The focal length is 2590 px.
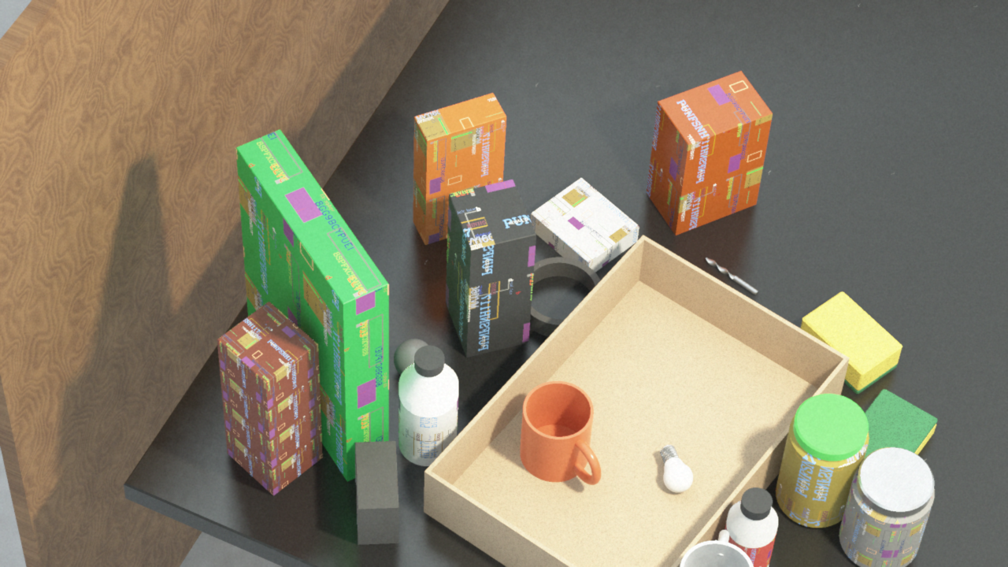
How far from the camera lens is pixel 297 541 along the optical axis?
8.534ft

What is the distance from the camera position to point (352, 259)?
2434mm

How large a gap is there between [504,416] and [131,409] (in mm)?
496

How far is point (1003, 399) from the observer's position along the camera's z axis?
2.737 metres

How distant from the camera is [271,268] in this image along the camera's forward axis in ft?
8.450

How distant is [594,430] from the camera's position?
2.691m

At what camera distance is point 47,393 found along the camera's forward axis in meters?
2.685

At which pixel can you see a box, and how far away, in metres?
[584, 226], 2.821 metres

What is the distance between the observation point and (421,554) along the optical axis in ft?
8.522

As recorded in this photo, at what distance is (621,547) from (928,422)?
0.353 metres

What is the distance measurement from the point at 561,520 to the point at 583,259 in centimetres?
31.9

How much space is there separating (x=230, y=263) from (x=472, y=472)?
1.779 feet

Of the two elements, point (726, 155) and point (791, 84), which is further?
point (791, 84)

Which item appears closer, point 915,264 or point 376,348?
point 376,348

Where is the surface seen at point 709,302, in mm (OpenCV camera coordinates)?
(218, 20, 2755)

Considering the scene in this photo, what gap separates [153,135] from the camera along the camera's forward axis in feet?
8.836

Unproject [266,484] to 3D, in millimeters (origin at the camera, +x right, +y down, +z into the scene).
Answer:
(-241, 204, 2628)

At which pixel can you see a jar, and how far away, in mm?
(887, 509), 2512 mm
